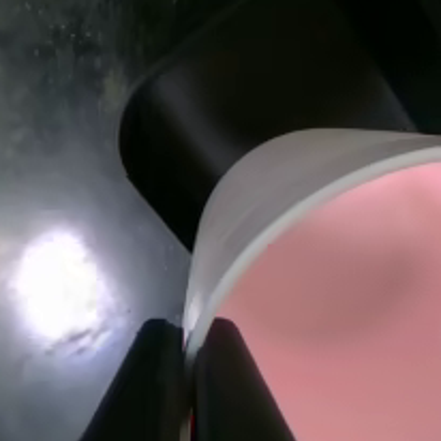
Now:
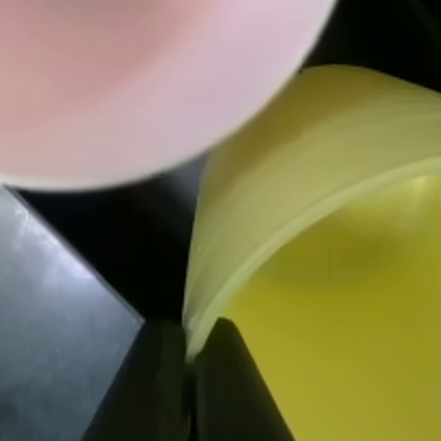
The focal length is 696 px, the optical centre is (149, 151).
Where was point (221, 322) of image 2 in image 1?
on the gripper
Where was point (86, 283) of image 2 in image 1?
hidden
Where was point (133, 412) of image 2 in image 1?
on the gripper
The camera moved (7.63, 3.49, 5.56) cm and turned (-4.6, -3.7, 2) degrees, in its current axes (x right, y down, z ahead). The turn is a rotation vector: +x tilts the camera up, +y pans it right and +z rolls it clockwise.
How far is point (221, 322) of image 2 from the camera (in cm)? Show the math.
In image 1: it moves with the camera, so can't triangulate
Estimated depth: about 9.5 cm
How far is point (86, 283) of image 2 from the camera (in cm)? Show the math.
In image 1: hidden, so can't triangulate
Estimated depth: about 20.2 cm
